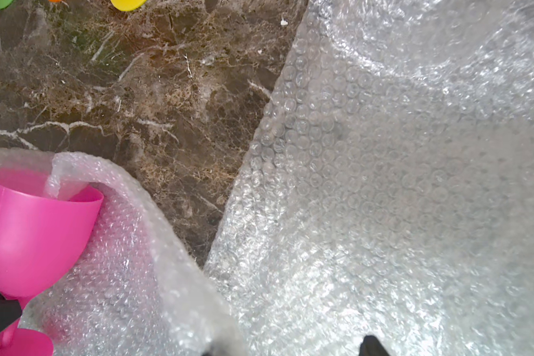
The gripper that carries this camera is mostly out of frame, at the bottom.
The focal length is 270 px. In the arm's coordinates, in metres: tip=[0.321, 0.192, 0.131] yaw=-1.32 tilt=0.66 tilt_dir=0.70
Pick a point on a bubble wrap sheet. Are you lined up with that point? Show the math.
Bubble wrap sheet: pixel (456, 212)
Where the gripper would land if it went straight down: (340, 293)
Gap right in the image ≈ 0.073 m
Gap up in the image ≈ 0.051 m
Image right, in the arm's axes = (cos(yaw), sin(yaw)) = (cos(-1.32), sin(-1.32)) = (0.248, -0.969)
Image up, in the arm's axes = (-sin(yaw), cos(yaw)) = (0.969, 0.248)
Move = gap right × image right + gap up × image up = 0.073 × (0.248, -0.969) + 0.051 × (0.969, 0.248) = (0.068, -0.058) m
New position = tip + move = (0.321, 0.192) + (0.068, -0.058) = (0.389, 0.134) m
Distance to move = √(0.068² + (-0.058)²) = 0.089 m
Lined up (within 0.02 m)? 0.089 ≥ 0.02, so no
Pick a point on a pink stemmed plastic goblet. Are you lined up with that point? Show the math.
Pink stemmed plastic goblet: pixel (32, 231)
Where the gripper would land if it went straight down: (340, 293)
Gap right in the image ≈ -0.248 m
Gap up in the image ≈ 0.038 m
Image right, in the arm's axes = (cos(yaw), sin(yaw)) = (cos(-1.32), sin(-1.32)) = (0.248, -0.969)
Image up, in the arm's axes = (-sin(yaw), cos(yaw)) = (0.969, 0.248)
Move = gap right × image right + gap up × image up = -0.248 × (0.248, -0.969) + 0.038 × (0.969, 0.248) = (-0.025, 0.250) m
New position = tip + move = (0.321, 0.192) + (-0.025, 0.250) = (0.296, 0.442) m
Distance to move = √((-0.025)² + 0.250²) = 0.251 m
Lined up (within 0.02 m)? 0.251 ≥ 0.02, so no
